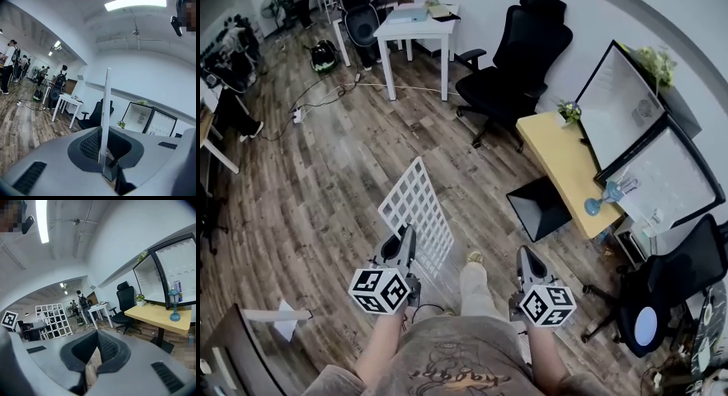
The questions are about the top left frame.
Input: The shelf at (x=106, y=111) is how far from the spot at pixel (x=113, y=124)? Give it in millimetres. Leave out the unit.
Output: 1539
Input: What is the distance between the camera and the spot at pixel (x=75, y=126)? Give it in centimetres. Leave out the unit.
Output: 168.8
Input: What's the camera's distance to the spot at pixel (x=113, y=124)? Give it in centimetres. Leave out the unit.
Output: 143.4
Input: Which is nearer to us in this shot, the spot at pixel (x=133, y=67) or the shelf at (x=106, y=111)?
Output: shelf at (x=106, y=111)
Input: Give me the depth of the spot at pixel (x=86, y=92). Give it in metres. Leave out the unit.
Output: 2.205
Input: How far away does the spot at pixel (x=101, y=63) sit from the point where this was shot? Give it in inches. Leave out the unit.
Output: 81.1
